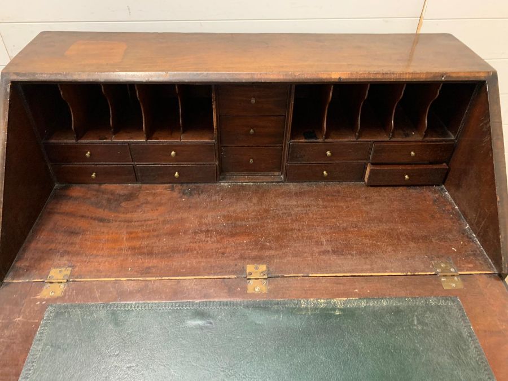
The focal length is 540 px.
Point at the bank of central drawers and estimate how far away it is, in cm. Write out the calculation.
Location: (252, 127)
Edges: (249, 173), (254, 84)
Size in the image = sqrt((254 - 249)**2 + (173 - 84)**2) = 89 px
Physical size ~ 20.1 cm
Depth = focal length * physical size / size in the image = 540 * 20.1 / 89 = 122.0 cm
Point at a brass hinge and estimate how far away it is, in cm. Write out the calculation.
Location: (56, 282)
Edges: (44, 297), (67, 267)
Size in the image = sqrt((67 - 44)**2 + (297 - 267)**2) = 38 px
Physical size ~ 7.5 cm
Depth = focal length * physical size / size in the image = 540 * 7.5 / 38 = 106.6 cm
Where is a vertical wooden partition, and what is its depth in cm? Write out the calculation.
Location: (88, 111)
Edges: (74, 83), (102, 140)
Size in the image = sqrt((102 - 74)**2 + (140 - 83)**2) = 64 px
Physical size ~ 14.6 cm
Depth = focal length * physical size / size in the image = 540 * 14.6 / 64 = 123.2 cm
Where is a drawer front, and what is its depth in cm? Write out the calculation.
Location: (411, 152)
Edges: (371, 154), (452, 151)
Size in the image = sqrt((452 - 371)**2 + (154 - 151)**2) = 81 px
Physical size ~ 19.2 cm
Depth = focal length * physical size / size in the image = 540 * 19.2 / 81 = 128.0 cm
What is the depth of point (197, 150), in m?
1.234
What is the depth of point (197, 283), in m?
1.081
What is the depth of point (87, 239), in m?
1.157
